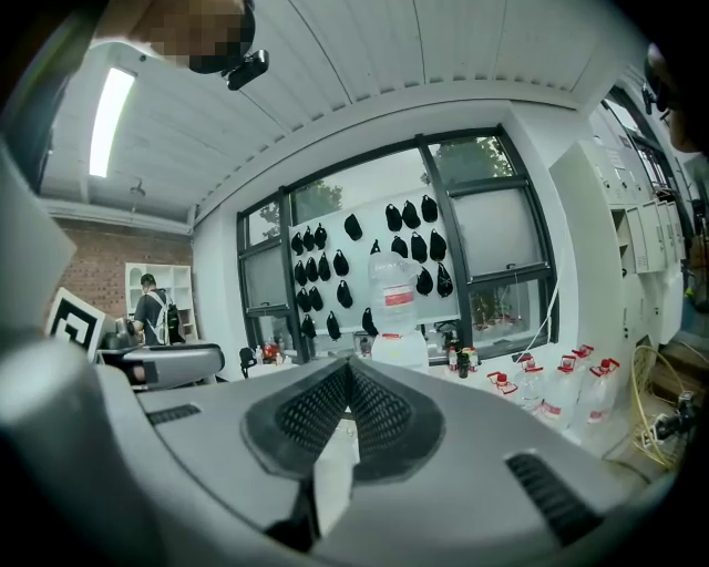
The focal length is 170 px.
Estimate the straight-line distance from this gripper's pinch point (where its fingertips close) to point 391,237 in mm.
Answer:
1498

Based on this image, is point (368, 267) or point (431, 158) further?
point (431, 158)

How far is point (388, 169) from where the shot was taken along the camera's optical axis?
59.48 inches

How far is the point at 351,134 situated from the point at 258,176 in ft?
3.85

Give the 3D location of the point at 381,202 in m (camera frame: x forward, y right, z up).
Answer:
(1.522, 0.265, 0.752)

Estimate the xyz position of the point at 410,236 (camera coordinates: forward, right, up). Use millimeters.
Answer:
(1442, 506, 392)

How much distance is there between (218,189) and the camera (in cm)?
185.5

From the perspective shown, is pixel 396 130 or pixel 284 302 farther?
pixel 284 302

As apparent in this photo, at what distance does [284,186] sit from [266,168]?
1.073ft

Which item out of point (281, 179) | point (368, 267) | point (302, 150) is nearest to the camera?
point (368, 267)

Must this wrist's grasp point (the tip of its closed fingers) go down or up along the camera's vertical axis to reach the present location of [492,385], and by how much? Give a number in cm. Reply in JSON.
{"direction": "down", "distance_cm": 60.8}

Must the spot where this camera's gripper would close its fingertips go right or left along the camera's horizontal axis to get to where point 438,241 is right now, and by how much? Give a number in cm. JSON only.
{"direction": "right", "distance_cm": 71.5}

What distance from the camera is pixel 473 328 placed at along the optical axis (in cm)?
127.4

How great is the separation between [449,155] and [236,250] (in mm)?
2867

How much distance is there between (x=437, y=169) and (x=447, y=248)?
2.403ft

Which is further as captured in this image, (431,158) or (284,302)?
(284,302)

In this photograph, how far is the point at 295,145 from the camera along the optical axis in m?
1.42

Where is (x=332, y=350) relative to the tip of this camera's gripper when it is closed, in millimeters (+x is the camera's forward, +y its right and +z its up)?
(1669, -229, -733)

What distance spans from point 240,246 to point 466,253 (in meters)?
2.76

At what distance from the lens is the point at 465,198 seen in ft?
4.00

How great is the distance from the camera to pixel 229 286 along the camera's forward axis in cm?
196.2

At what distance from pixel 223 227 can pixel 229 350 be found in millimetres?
1703

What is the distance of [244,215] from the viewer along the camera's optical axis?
7.244 feet

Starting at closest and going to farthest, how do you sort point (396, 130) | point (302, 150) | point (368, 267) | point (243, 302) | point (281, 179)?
point (368, 267) → point (396, 130) → point (302, 150) → point (281, 179) → point (243, 302)

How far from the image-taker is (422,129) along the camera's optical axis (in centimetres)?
122.7

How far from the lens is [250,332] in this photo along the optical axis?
6.904 feet

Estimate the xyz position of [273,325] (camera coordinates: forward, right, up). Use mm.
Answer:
(2044, -1066, -595)
